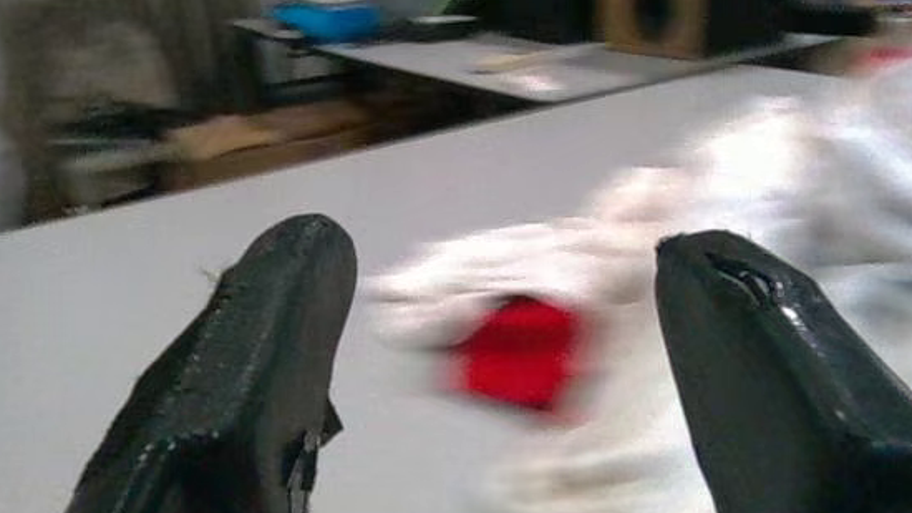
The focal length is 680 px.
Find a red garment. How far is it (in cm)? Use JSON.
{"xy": [514, 361], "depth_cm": 35.4}
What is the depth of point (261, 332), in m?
0.07
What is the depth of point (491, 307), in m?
0.38
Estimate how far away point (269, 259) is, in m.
0.08
